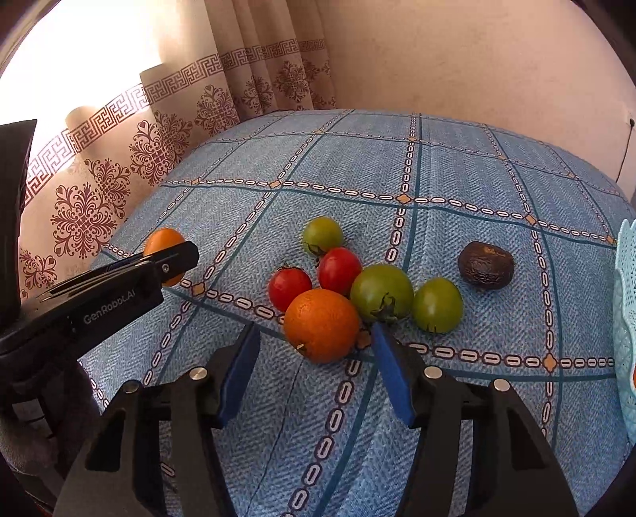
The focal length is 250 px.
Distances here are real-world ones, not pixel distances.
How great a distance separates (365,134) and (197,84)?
0.401m

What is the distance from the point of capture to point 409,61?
667mm

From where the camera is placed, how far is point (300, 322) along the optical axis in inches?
4.44

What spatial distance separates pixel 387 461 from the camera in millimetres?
86

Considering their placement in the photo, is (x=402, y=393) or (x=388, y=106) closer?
(x=402, y=393)

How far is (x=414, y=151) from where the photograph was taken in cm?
24.9

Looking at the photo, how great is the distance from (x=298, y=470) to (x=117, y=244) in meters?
0.313

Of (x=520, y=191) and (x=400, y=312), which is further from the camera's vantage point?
(x=520, y=191)

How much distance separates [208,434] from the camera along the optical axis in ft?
0.169

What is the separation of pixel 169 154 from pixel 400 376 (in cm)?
48.2

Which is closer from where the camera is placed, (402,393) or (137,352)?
(402,393)

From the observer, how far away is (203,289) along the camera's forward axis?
173 mm

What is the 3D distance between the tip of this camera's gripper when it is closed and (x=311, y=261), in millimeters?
59

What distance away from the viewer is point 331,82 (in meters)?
0.828

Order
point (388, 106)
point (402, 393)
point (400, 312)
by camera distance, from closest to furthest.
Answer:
point (402, 393) < point (400, 312) < point (388, 106)

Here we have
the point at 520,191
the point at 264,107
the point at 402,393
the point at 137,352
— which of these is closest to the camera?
the point at 402,393

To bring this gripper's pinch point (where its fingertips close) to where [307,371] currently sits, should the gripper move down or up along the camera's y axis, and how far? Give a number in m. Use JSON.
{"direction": "down", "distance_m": 0.023}

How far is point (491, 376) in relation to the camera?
3.92 inches

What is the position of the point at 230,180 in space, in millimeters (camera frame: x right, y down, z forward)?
(-99, -96, 264)

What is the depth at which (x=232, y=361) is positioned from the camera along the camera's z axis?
0.081m

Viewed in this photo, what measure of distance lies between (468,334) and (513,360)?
0.119 ft

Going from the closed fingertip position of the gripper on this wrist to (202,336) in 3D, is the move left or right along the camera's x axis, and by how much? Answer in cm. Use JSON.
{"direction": "left", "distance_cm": 7.6}

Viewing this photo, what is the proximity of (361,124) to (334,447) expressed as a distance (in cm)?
38.0

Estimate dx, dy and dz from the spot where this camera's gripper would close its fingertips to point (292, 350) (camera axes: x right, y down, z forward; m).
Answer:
(-0.014, 0.015, 0.008)

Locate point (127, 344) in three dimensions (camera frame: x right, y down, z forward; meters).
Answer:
(-0.154, 0.067, 0.149)

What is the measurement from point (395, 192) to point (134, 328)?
0.258m

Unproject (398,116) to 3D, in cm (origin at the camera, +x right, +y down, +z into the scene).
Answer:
(14.1, -24.8, 34.5)
